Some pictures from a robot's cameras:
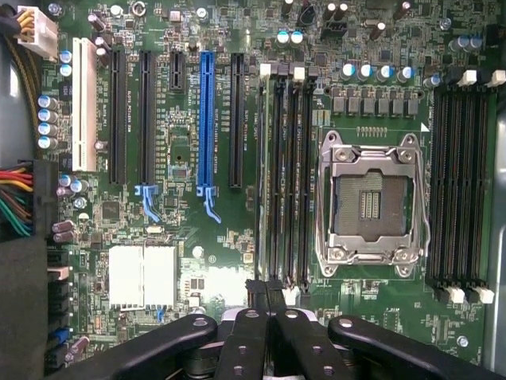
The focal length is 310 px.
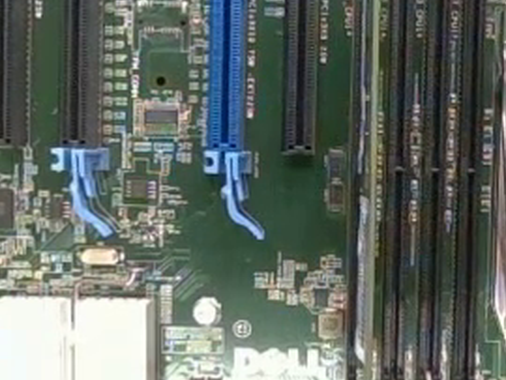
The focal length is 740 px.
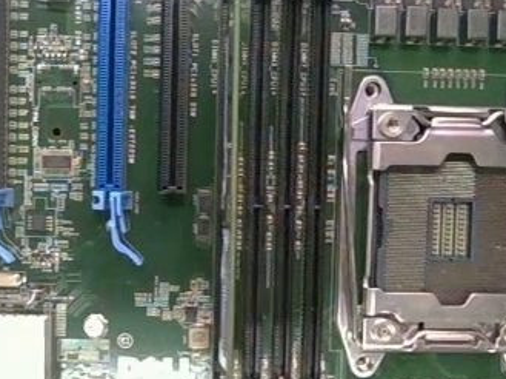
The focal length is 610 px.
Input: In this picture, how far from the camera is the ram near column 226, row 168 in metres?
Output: Roughly 0.206 metres.
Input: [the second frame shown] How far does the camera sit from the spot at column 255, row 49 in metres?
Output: Around 0.212 metres.
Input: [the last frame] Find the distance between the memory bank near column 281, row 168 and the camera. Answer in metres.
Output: 0.208 metres.
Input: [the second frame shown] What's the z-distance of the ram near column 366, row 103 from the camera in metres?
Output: About 0.207 metres.
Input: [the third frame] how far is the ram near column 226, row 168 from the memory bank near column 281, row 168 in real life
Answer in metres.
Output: About 0.019 metres, straight-line.
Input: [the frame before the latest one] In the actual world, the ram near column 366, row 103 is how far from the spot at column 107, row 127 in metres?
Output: They're about 0.074 metres apart.
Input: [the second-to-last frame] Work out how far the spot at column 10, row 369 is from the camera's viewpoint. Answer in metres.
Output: Estimated at 0.210 metres.
